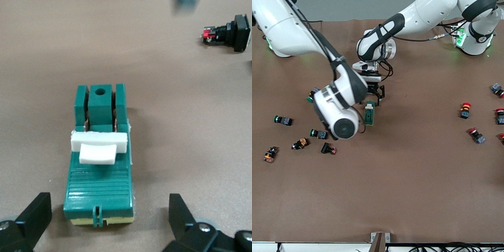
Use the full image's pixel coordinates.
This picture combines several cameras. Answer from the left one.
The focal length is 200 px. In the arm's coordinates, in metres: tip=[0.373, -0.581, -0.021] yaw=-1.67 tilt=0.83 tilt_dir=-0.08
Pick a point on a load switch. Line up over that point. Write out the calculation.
Load switch: at (101, 158)
Going straight down, the gripper lands at: (109, 205)
Gap right in the image ≈ -0.002 m
Gap up in the image ≈ 0.011 m
Image right, in the arm's axes = (cos(yaw), sin(yaw)) = (cos(-1.67), sin(-1.67)) = (-0.099, -0.995)
Image up, in the arm's axes = (-sin(yaw), cos(yaw)) = (0.995, -0.099)
Move = gap right × image right + gap up × image up = -0.002 × (-0.099, -0.995) + 0.011 × (0.995, -0.099) = (0.011, 0.001) m
Target = tip + move = (0.373, -0.581) + (0.011, 0.001) = (0.384, -0.580) m
Distance to move = √(0.011² + 0.001²) = 0.011 m
Already lined up (within 0.02 m)? 0.011 < 0.02, so yes
